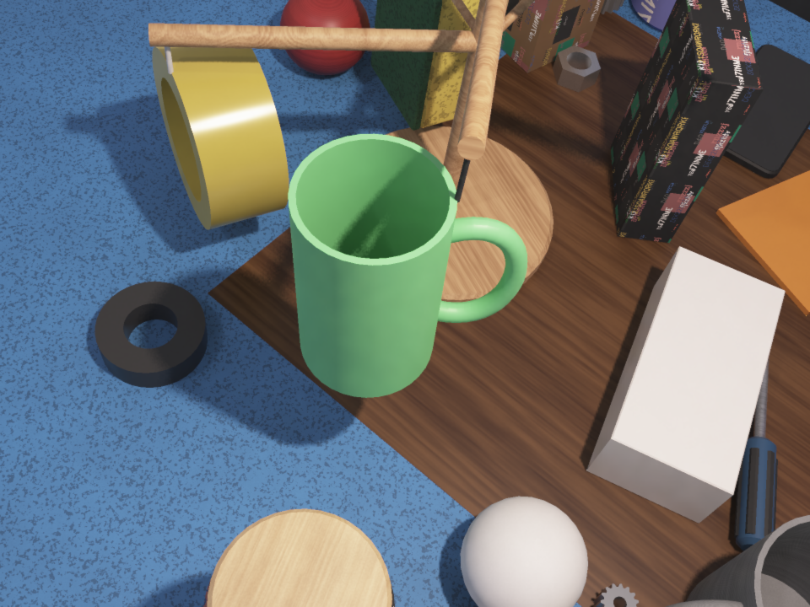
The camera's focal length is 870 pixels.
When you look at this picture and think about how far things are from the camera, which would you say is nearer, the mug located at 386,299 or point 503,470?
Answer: The closer one is the mug located at 386,299.
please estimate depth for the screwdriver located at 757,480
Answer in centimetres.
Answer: The depth is 52 centimetres.
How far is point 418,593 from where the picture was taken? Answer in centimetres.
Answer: It's about 48 centimetres away.
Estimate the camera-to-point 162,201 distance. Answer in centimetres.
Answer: 60 centimetres or so.
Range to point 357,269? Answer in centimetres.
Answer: Roughly 33 centimetres.
